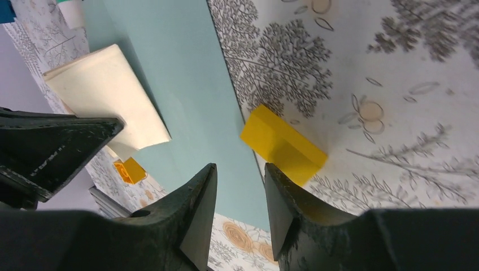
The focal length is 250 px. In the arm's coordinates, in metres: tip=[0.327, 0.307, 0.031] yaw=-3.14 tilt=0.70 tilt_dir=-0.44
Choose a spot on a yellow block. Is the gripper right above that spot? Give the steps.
Yellow block: at (271, 138)
Spot straight below the gripper: (264, 148)
Offset right in the picture ≈ 0.012 m
Offset up in the picture ≈ 0.019 m
Picture right, in the arm's axes = (cos(yaw), sin(yaw)) = (cos(-3.14), sin(-3.14)) = (-1.000, -0.002)
Picture up, in the arm's axes = (-sin(yaw), cos(yaw)) = (0.002, -1.000)
Move = offset right × picture right + offset up × picture up = 0.012 × (-1.000, -0.002) + 0.019 × (0.002, -1.000) = (-0.012, -0.019) m
Target = tip + move = (0.327, 0.307) + (-0.012, -0.019) = (0.315, 0.288) m
Length of the move = √((-0.012)² + (-0.019)²) = 0.022 m
Lined up (within 0.02 m)? 0.022 ≥ 0.02, so no
